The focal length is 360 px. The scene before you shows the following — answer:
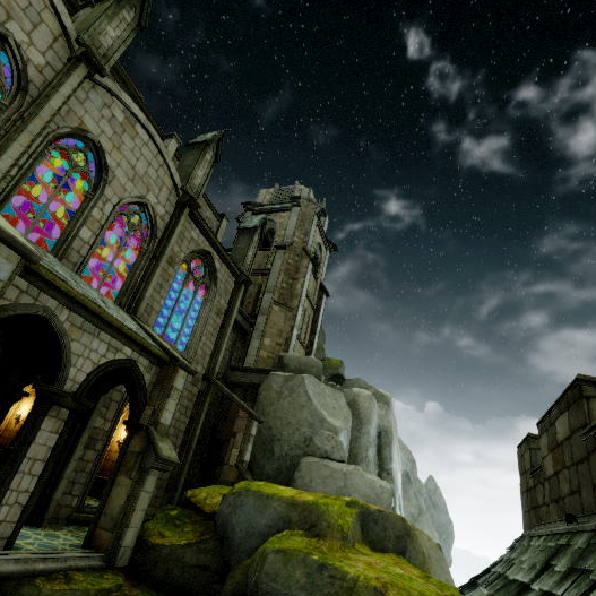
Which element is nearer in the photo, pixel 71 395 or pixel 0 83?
pixel 71 395

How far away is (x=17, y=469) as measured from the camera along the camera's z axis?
23.8 ft

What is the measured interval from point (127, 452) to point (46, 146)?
372 inches

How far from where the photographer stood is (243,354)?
2212 centimetres

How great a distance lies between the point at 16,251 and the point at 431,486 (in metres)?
83.8

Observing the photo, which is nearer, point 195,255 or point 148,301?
point 148,301

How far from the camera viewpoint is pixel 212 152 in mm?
18716

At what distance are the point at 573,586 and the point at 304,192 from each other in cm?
2895

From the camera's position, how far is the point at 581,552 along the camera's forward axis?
12.7 feet

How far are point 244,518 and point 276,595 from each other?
290 centimetres

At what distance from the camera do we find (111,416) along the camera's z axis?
12775mm

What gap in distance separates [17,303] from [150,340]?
4486 millimetres

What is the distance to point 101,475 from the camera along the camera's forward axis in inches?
676

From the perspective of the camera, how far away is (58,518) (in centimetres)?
1079

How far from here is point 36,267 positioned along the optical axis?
7588 mm

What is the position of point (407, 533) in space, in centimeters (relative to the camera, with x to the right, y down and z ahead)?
(313, 679, 1013)

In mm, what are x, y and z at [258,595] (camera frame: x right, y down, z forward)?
(-839, 6236, 7161)

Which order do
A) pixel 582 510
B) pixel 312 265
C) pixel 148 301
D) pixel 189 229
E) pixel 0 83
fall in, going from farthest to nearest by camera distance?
pixel 312 265 > pixel 189 229 > pixel 148 301 > pixel 0 83 > pixel 582 510

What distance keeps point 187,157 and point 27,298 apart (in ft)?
40.2

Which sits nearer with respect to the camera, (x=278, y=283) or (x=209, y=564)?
(x=209, y=564)

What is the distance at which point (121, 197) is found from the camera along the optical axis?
13.5m

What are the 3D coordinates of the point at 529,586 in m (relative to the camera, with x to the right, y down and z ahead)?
(2.90, 3.63, 4.45)

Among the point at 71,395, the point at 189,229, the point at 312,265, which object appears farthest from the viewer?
the point at 312,265
